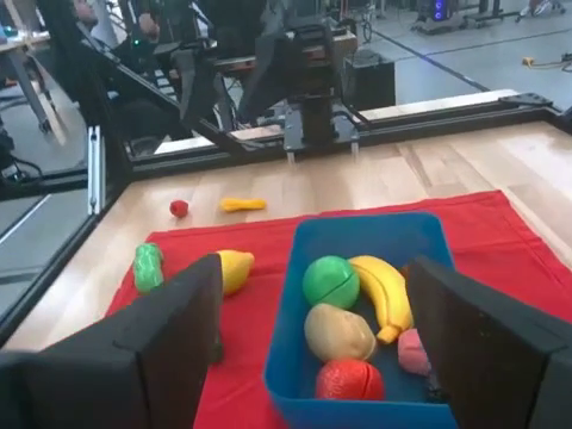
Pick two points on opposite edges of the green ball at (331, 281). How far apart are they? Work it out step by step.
Actual span ≈ 4.6 cm
Opposite edges: (304, 278), (359, 284)
Span in the image = √((359 − 304)² + (284 − 278)²) = 55 px
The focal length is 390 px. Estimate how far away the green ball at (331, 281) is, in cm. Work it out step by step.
Depth = focal length × actual span ÷ span in the image = 390 × 4.6 ÷ 55 = 32.6 cm
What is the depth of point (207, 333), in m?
0.088
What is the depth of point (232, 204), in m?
0.530
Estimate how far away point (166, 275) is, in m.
0.431
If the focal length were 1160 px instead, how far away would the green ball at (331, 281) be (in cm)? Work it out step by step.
Depth = focal length × actual span ÷ span in the image = 1160 × 4.6 ÷ 55 = 97.0 cm
